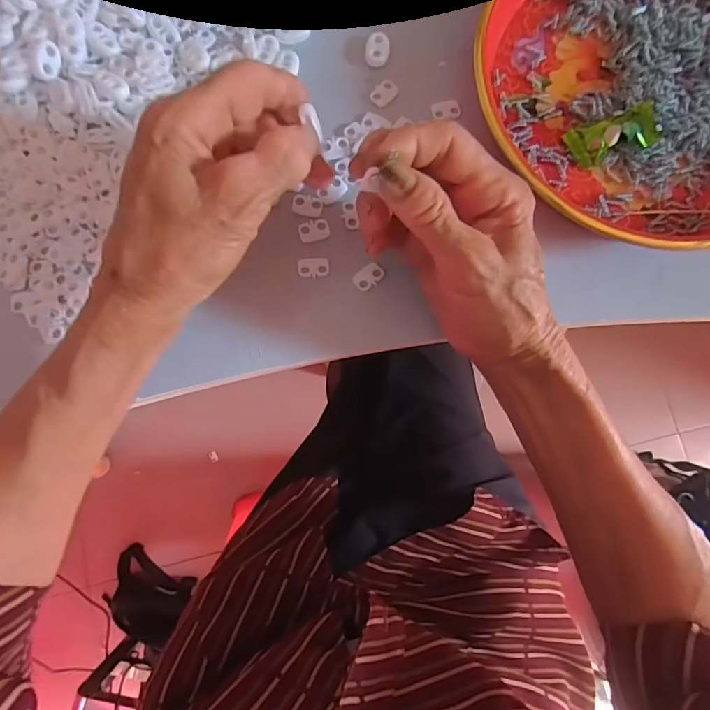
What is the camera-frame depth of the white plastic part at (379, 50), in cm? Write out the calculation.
Edge pixels: (377, 31), (377, 68)
Actual size across the view ~ 2.3 cm
Size in the image = 68 - 31 = 37 px
Focal length ~ 480 px
Depth = focal length * actual size / size in the image = 480 * 2.3 / 37 = 29.8 cm
